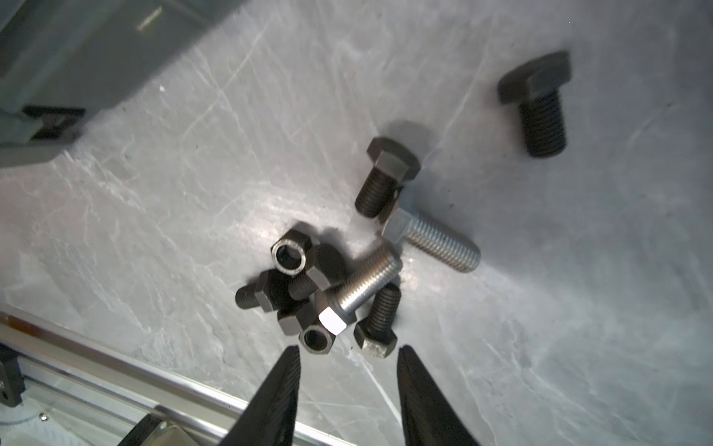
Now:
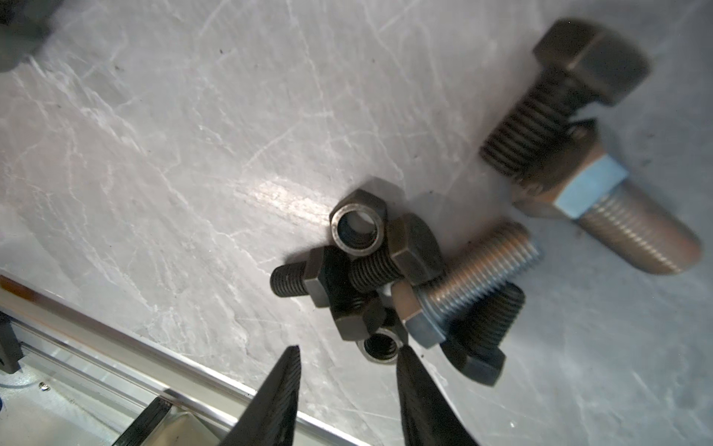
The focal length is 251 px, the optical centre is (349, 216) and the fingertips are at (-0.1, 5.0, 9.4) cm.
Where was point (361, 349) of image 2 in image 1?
[303, 344]
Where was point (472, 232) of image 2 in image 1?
[366, 253]
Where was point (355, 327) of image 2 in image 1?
[293, 325]
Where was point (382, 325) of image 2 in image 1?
[313, 323]
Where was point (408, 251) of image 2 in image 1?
[315, 269]
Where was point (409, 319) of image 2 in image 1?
[321, 315]
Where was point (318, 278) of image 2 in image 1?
[263, 291]
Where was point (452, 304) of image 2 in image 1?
[350, 303]
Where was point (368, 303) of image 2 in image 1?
[301, 307]
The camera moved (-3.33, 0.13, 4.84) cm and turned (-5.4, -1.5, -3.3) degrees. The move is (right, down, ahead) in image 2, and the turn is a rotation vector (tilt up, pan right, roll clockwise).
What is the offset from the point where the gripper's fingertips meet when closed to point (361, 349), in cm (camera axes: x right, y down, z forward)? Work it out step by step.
Same point in image 1: (303, 344)
Lens distortion: small
Without the rotation = (303, 344) rotated by (5.4, 1.5, 3.3) degrees = (305, 312)
Parallax in x = 305 − 361 = -56 px
Pixels from centre = 305 − 349 = -44 px
Depth = (focal length × move right − pixels from centre × move ahead) / parallax = (251 × (-3.33) − (-44) × 4.84) / (-56) = (-835.83 − (-212.96)) / (-56) = -622.87 / (-56) = 11.1 cm
Right of the camera ≈ 0.6 cm
Down from the camera ≈ 5.5 cm
From the fingertips = (right, down, depth) − fingertips = (0.6, 5.5, 11.1) − (-0.1, 5.0, 9.4) = (0.7, 0.5, 1.7) cm
Between the fingers? maybe
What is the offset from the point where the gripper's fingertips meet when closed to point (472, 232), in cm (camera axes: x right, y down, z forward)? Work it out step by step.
Same point in image 1: (366, 253)
Lens distortion: small
Without the rotation = (366, 253) rotated by (5.4, 1.5, 3.3) degrees = (371, 230)
Parallax in x = 371 − 472 = -101 px
Pixels from centre = 371 − 349 = 22 px
Depth = (focal length × move right − pixels from centre × move ahead) / parallax = (251 × (-3.33) − 22 × 4.84) / (-101) = (-835.83 − 106.48) / (-101) = -942.31 / (-101) = 9.3 cm
Right of the camera = (x − centre x) × depth / focal length = (472 − 349) × 9.3 / 251 = 4.6 cm
Down from the camera = (y − centre y) × depth / focal length = (232 − 216) × 9.3 / 251 = 0.6 cm
From the fingertips = (right, down, depth) − fingertips = (4.6, 0.6, 9.3) − (-0.1, 5.0, 9.4) = (4.7, -4.4, -0.1) cm
Between the fingers? no
